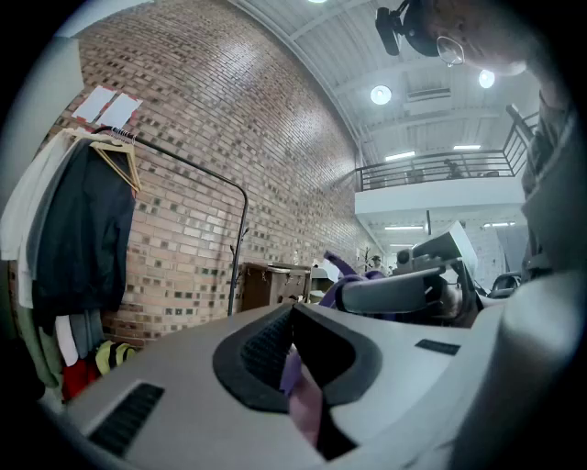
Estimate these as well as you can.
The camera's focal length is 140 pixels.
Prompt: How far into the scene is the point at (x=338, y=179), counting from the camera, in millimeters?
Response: 2789 mm

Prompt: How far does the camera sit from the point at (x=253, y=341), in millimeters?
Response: 61 mm

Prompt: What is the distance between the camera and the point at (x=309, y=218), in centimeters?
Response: 188.6 cm

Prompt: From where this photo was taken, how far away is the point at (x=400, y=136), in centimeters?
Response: 358.6 cm

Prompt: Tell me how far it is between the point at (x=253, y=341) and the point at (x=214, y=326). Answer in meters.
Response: 0.028 m

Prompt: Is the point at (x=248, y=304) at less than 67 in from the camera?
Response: yes

